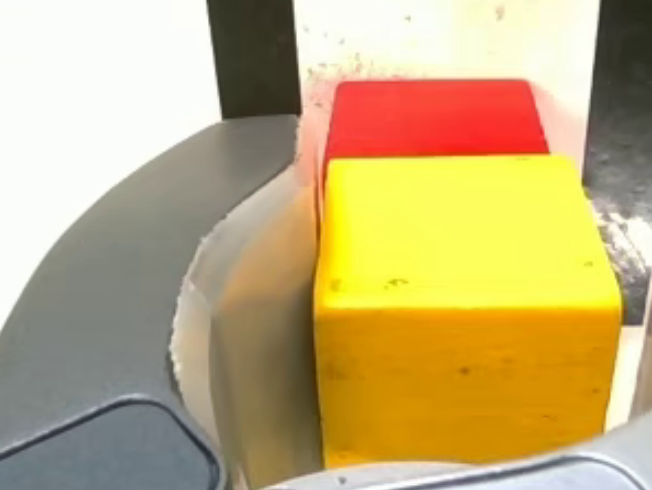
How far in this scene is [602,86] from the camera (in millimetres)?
179

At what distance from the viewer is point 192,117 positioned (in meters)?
0.191

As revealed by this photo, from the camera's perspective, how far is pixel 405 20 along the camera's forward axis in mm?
175

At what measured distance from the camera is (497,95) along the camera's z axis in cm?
17.3

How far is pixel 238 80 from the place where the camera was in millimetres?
185

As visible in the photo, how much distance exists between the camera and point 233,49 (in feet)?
0.594

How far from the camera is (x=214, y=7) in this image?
176mm

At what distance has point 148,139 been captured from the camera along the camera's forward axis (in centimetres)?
19.5
